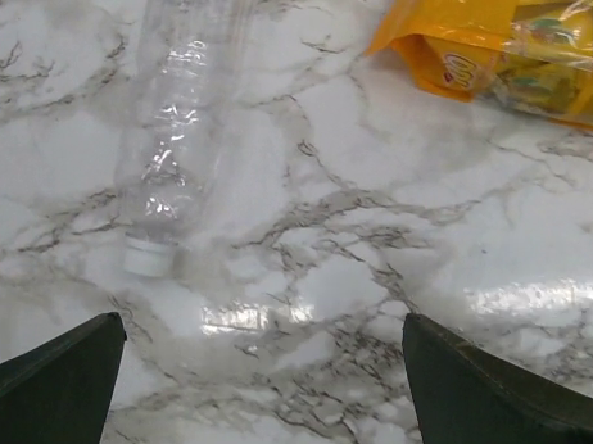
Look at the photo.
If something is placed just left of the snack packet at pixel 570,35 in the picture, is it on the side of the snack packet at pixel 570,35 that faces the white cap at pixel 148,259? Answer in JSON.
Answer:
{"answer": "yes"}
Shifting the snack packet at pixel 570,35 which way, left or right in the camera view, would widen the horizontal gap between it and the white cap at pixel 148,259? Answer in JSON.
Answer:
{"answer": "right"}
